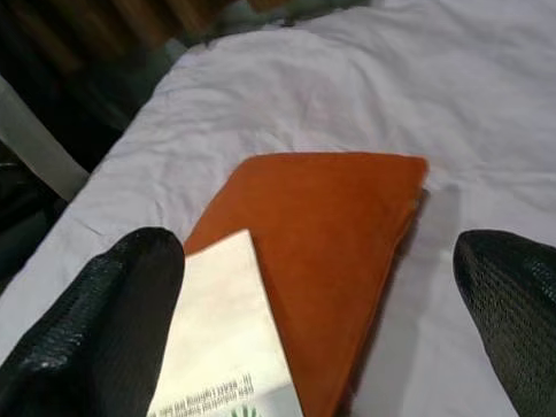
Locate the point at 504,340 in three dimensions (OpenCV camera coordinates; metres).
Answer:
(0.040, 0.024, 0.081)

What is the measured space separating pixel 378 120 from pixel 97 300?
1.895 feet

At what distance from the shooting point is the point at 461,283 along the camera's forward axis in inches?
3.93

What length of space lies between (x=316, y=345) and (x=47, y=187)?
0.886 metres

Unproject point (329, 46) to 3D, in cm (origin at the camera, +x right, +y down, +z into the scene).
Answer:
(8.9, -28.0, 80.7)

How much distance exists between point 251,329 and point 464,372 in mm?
161

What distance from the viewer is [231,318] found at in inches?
13.44

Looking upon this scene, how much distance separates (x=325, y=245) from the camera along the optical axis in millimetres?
373

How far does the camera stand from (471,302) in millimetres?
94

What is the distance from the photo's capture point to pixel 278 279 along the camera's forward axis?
35.8cm

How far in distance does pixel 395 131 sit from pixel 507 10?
25.7cm

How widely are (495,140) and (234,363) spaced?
1.186ft

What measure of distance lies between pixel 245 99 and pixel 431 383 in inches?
23.93

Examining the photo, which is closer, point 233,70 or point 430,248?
point 430,248

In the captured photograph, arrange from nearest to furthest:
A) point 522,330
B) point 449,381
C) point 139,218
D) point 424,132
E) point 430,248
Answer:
1. point 522,330
2. point 449,381
3. point 430,248
4. point 424,132
5. point 139,218

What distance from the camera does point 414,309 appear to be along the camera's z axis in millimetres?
394

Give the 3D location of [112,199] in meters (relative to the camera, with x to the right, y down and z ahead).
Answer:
(-0.286, -0.015, 0.811)

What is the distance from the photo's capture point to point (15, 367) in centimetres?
6.1

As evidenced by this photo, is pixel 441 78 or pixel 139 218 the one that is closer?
pixel 441 78

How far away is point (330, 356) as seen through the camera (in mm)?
328

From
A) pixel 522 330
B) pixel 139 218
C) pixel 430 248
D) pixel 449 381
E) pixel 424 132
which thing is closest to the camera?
pixel 522 330

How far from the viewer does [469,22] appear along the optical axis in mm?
667

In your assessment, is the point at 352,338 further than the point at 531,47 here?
No
